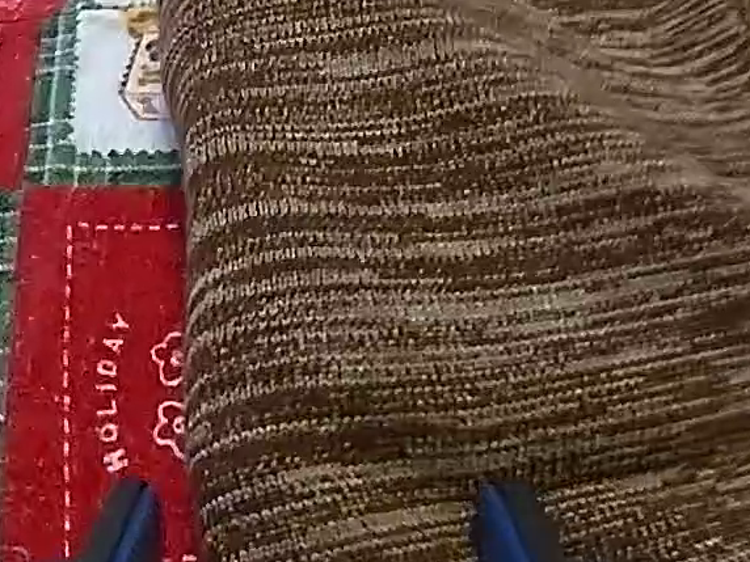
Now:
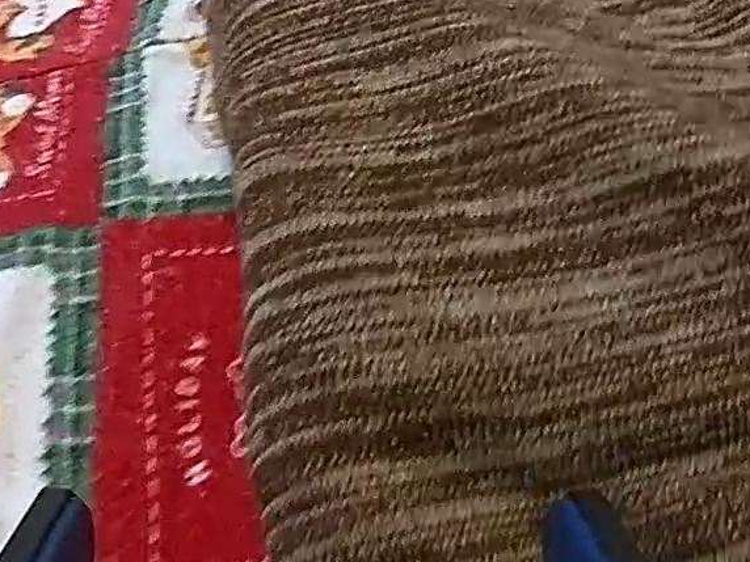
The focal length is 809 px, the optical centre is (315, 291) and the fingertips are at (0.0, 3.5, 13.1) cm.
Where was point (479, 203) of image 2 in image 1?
[441, 204]
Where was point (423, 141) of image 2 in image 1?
[387, 134]
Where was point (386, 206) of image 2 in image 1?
[347, 198]
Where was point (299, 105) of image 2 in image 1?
[262, 83]
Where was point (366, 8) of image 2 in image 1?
out of view
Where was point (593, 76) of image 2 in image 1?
[563, 89]
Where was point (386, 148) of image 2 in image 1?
[349, 138]
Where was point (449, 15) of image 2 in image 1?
[422, 8]
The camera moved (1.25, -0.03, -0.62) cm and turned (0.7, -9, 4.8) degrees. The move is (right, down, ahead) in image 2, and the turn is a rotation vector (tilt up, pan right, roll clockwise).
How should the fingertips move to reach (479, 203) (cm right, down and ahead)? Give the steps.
Match in image 1: (441, 204)
Lens distortion: small
With the camera's turn undone = (441, 204) rotated by (-0.7, 9, -4.8) degrees = (567, 195)
Shift in x = 567 - 479 = 88 px
Pixels from centre = 567 - 315 = 252 px
Depth = (focal length * move right - pixels from centre * move ahead) / shift = (809 * 1.25 - 252 * (-0.62)) / 88 = (1011.25 - (-156.24)) / 88 = 1167.49 / 88 = 13.3 cm
Right of the camera = (x - centre x) * depth / focal length = (479 - 315) * 13.3 / 809 = 2.7 cm
Down from the camera = (y - centre y) * depth / focal length = (203 - 291) * 13.3 / 809 = -1.4 cm
Offset = (right, down, depth) - fingertips = (2.7, -1.4, 13.3) - (0.0, 3.5, 13.1) = (2.7, -4.9, 0.2) cm
Between the fingers? no
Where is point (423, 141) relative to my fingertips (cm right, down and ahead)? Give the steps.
Match in image 1: (387, 134)
Lens distortion: small
With the camera's turn undone = (387, 134) rotated by (-0.7, 9, -4.8) degrees = (504, 129)
Shift in x = 504 - 423 = 81 px
Pixels from centre = 504 - 315 = 189 px
Depth = (focal length * move right - pixels from centre * move ahead) / shift = (809 * 1.25 - 189 * (-0.62)) / 81 = (1011.25 - (-117.18)) / 81 = 1128.43 / 81 = 13.9 cm
Right of the camera = (x - centre x) * depth / focal length = (423 - 315) * 13.9 / 809 = 1.9 cm
Down from the camera = (y - centre y) * depth / focal length = (141 - 291) * 13.9 / 809 = -2.6 cm
Offset = (right, down, depth) - fingertips = (1.9, -2.6, 13.9) - (0.0, 3.5, 13.1) = (1.9, -6.1, 0.8) cm
Between the fingers? no
